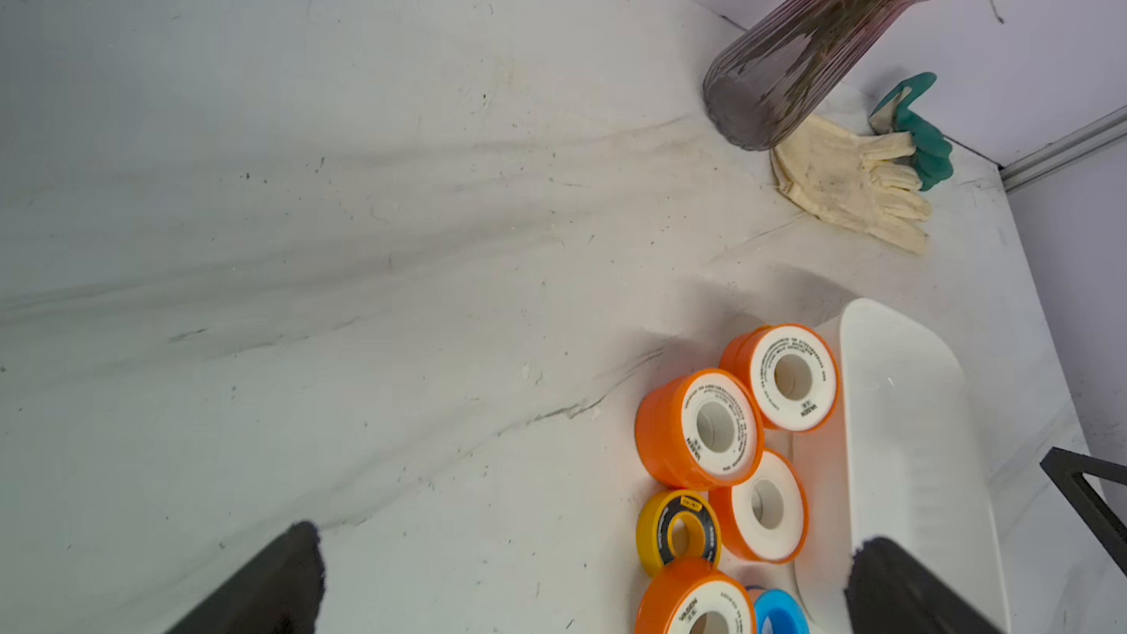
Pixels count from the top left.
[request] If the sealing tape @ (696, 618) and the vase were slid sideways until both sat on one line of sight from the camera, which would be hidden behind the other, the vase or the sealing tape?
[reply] the vase
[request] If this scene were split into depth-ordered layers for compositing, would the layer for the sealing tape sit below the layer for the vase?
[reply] no
